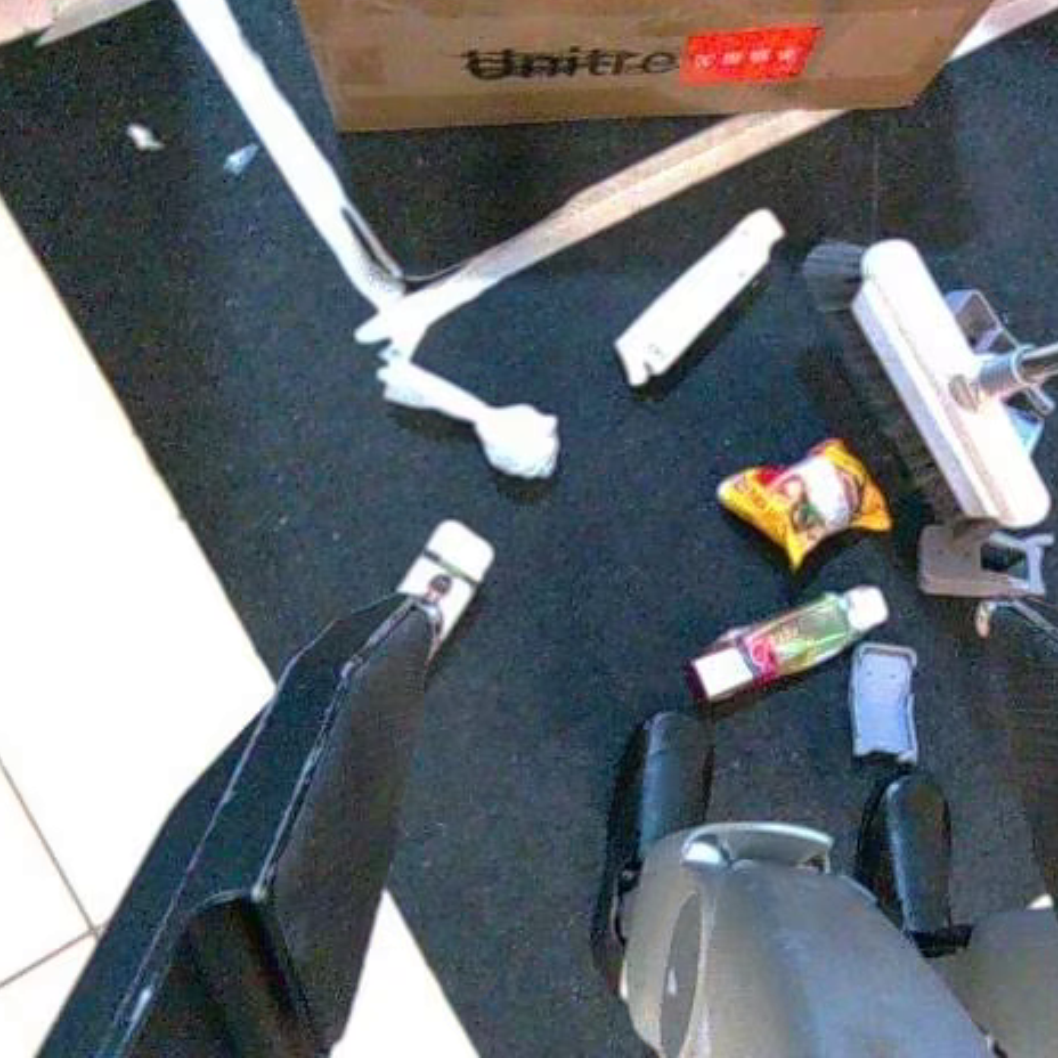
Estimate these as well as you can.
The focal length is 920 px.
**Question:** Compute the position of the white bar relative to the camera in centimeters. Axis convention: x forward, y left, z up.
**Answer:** (69.5, -3.3, 15.3)

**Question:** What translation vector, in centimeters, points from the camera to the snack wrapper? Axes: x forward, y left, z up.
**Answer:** (67.8, -11.1, 0.5)

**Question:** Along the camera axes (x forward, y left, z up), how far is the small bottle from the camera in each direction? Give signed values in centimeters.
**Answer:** (68.8, -10.3, -10.4)

